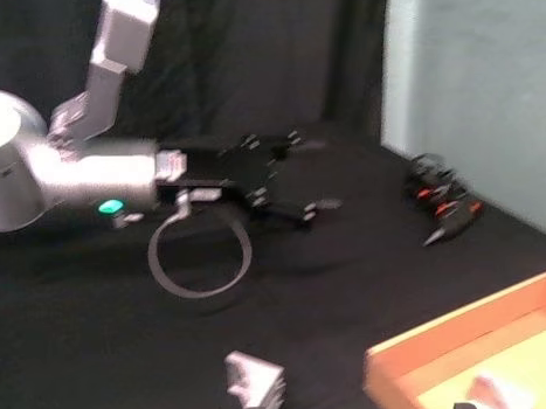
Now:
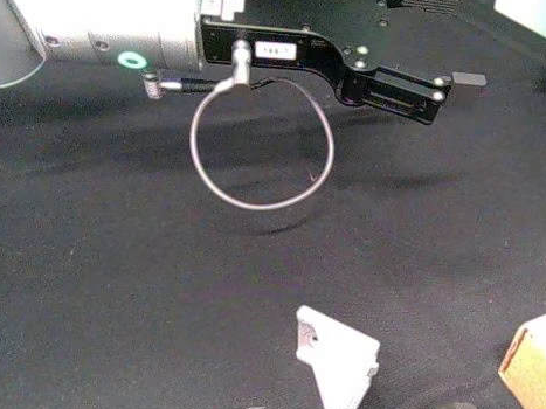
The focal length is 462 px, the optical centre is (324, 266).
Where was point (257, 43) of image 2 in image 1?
[195, 190]
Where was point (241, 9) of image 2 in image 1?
[184, 171]
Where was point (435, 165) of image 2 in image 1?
[327, 257]
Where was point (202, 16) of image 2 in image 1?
[158, 177]
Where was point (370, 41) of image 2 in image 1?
[265, 185]
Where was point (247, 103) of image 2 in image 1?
[190, 224]
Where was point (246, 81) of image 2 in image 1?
[187, 214]
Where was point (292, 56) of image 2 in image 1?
[218, 196]
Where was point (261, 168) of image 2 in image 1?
[200, 269]
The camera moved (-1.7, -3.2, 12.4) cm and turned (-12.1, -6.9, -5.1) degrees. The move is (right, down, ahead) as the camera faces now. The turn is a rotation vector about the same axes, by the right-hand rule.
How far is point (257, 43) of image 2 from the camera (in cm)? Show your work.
Match in image 1: (195, 190)
Lens distortion: small
With the camera's turn undone = (195, 190) rotated by (12.1, 6.9, 5.1) degrees = (259, 79)
Parallax in y = 79 - 43 = 36 px
Pixels from centre = 79 - 266 = -187 px
Depth = (focal length * move down - pixels from centre * move ahead) / parallax = (462 * (-3.2) - (-187) * 12.4) / 36 = (-1478.4 - (-2318.8)) / 36 = 840.4 / 36 = 23.3 cm
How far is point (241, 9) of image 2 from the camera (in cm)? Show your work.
Match in image 1: (184, 171)
Lens distortion: small
With the camera's turn undone = (184, 171) rotated by (12.1, 6.9, 5.1) degrees = (249, 57)
Parallax in y = 57 - 9 = 48 px
Pixels from centre = 57 - 266 = -209 px
Depth = (focal length * move down - pixels from centre * move ahead) / parallax = (462 * (-3.2) - (-209) * 12.4) / 48 = (-1478.4 - (-2591.6)) / 48 = 1113.2 / 48 = 23.2 cm
